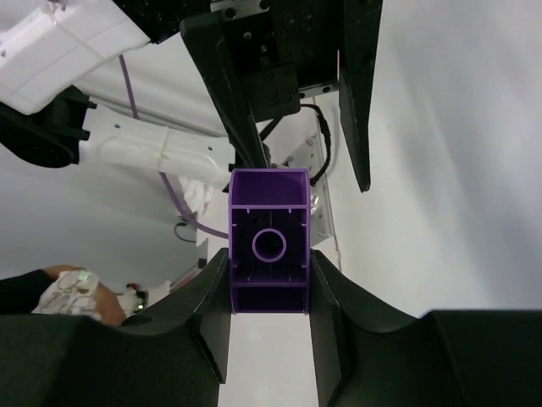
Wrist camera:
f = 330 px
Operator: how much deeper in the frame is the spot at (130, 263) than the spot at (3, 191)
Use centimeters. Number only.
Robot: 51
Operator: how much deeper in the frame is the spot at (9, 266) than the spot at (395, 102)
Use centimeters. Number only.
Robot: 114
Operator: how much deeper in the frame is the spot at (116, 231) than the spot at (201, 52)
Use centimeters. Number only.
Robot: 131
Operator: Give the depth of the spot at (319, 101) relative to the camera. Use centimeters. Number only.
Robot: 63
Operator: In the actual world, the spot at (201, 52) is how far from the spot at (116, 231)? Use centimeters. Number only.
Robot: 149
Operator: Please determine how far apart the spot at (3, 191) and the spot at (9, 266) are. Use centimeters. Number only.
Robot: 61
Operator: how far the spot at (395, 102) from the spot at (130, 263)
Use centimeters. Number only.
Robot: 162
